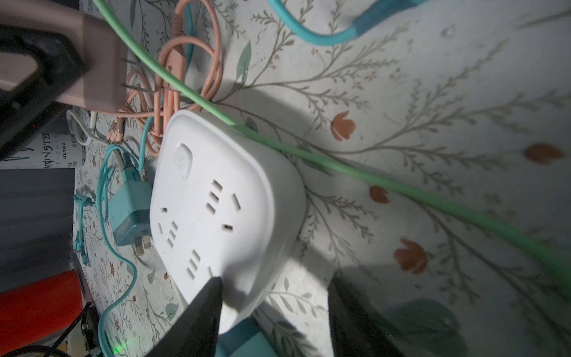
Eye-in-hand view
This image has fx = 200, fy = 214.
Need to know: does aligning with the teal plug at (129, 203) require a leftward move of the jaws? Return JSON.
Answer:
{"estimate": true}
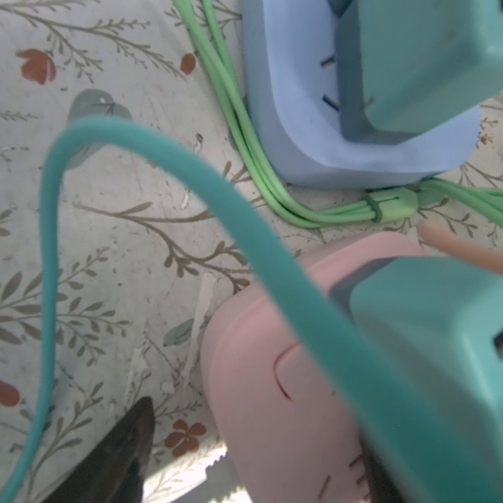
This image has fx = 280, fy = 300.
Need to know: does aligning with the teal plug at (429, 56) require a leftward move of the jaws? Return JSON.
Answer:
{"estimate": false}
